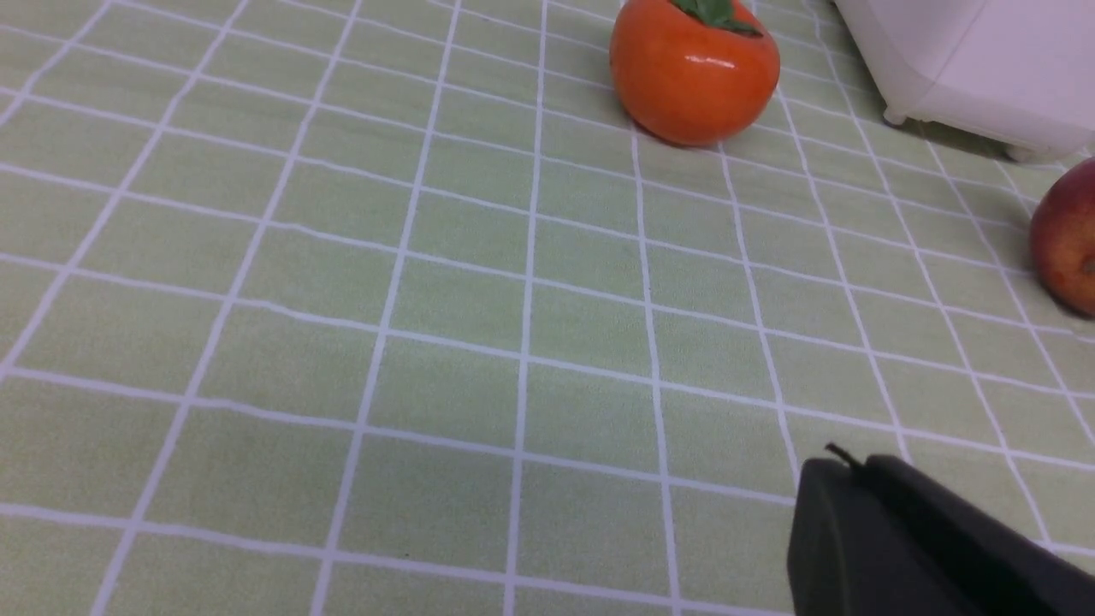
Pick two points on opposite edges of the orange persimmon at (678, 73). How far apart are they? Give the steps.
Real size ≈ 7.7 cm
Edges: (612, 73), (779, 73)
Size in the image = 779 - 612 = 167 px
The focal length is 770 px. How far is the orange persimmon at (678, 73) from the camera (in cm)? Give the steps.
Distance from the camera = focal length * real size / size in the image = 770 * 7.7 / 167 = 35.5 cm
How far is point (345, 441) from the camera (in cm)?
22.0
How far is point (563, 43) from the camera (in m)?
0.414
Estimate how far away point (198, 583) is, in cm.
18.5
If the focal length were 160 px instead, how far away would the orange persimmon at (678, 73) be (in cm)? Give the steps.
Distance from the camera = focal length * real size / size in the image = 160 * 7.7 / 167 = 7.4 cm
